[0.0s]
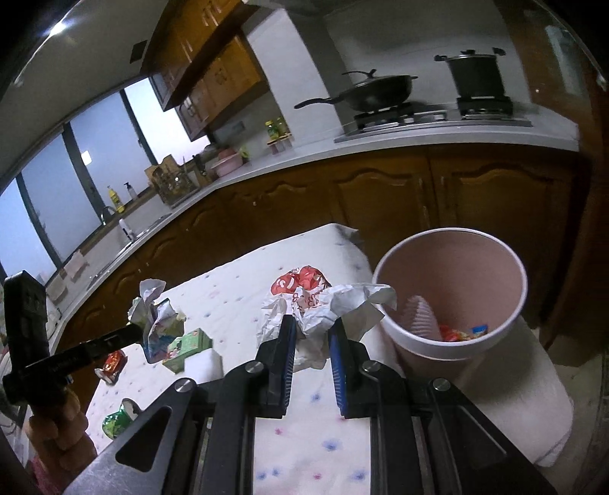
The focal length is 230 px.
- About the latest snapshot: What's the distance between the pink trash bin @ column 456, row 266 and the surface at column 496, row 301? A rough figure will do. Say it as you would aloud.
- ninety millimetres
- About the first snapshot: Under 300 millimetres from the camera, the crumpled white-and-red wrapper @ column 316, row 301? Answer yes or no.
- yes
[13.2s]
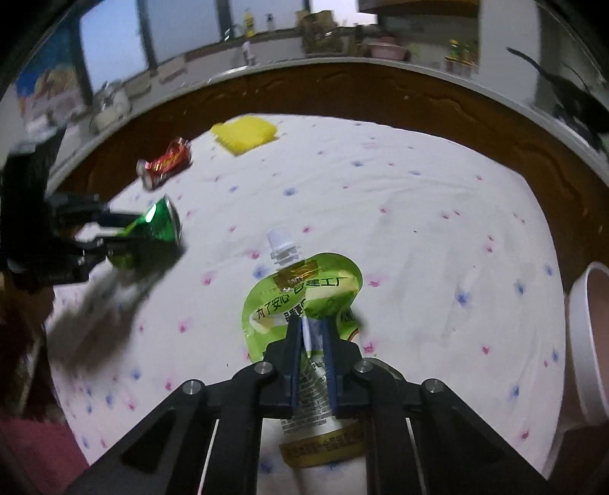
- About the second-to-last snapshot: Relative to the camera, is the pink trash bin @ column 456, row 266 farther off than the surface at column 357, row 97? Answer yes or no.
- no
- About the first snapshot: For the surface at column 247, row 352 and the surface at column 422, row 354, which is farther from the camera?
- the surface at column 247, row 352
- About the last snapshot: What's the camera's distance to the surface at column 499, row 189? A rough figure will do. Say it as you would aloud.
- two hundred twenty-six millimetres
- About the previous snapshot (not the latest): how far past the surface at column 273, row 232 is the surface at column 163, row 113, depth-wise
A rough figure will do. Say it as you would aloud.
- two hundred twenty-two millimetres
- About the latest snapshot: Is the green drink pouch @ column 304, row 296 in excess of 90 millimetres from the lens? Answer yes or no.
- yes
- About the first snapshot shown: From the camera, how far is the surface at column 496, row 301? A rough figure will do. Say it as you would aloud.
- two hundred sixty-five millimetres
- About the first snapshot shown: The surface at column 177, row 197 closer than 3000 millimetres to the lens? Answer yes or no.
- yes
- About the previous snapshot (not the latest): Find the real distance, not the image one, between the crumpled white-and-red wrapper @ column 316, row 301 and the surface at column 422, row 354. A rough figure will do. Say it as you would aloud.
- one hundred fifty-eight millimetres
